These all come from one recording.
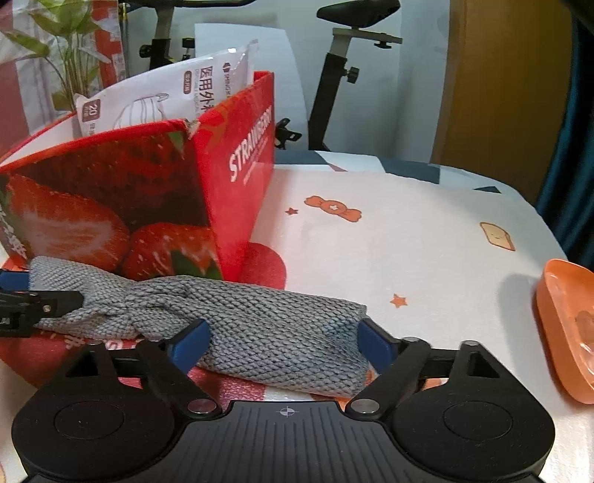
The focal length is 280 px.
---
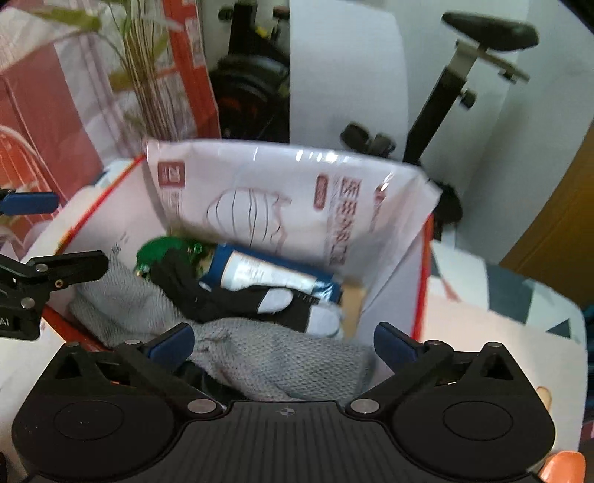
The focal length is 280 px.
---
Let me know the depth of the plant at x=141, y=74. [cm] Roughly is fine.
45cm.
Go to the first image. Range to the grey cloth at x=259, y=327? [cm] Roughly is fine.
14cm.
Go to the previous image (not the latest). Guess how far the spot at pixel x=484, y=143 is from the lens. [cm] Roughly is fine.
44cm.
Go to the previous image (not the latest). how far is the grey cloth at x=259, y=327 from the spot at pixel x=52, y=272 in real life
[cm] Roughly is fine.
18cm.
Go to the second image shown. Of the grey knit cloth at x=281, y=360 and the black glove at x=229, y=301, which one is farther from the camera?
The black glove.
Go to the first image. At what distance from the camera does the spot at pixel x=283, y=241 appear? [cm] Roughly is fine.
24cm.
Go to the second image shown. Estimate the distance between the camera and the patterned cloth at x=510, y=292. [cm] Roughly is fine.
31cm.
